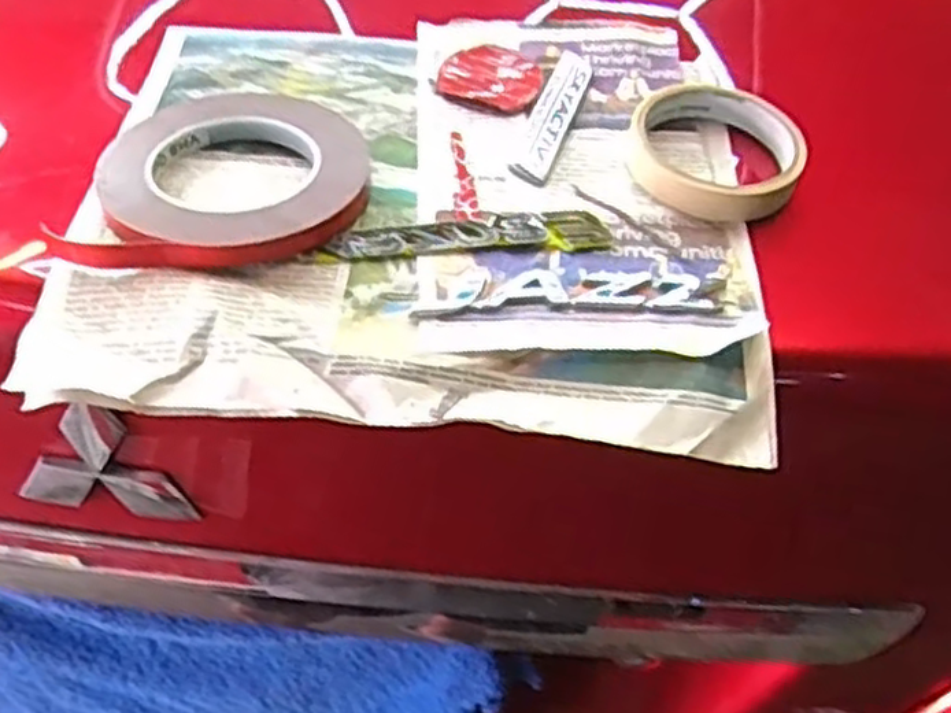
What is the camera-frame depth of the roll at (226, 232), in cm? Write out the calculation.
Edges: (42, 225), (352, 225)
Actual span across the view ≈ 14.9 cm
Span in pixels = 352 - 42 = 310 px
Focal length ≈ 970 px
Distance from the camera = focal length * actual span / span in pixels = 970 * 14.9 / 310 = 46.6 cm
